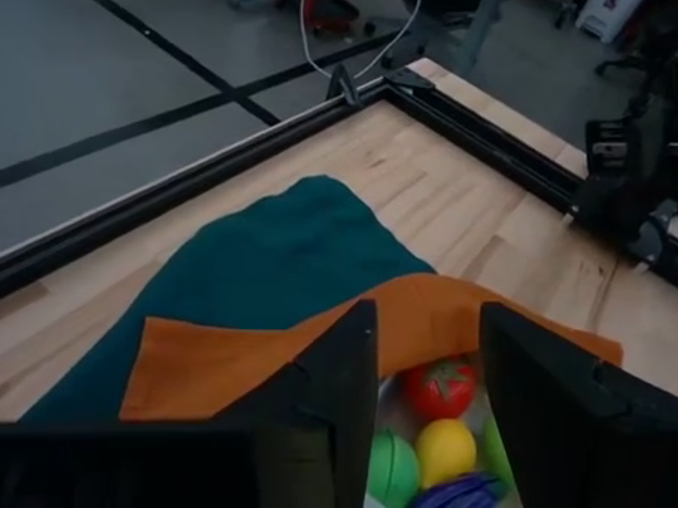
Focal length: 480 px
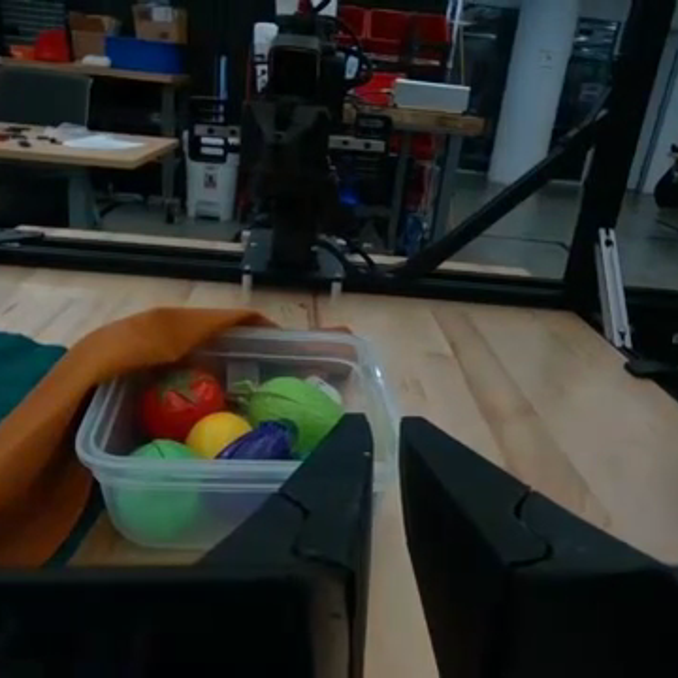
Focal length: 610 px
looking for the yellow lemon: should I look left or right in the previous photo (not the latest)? right
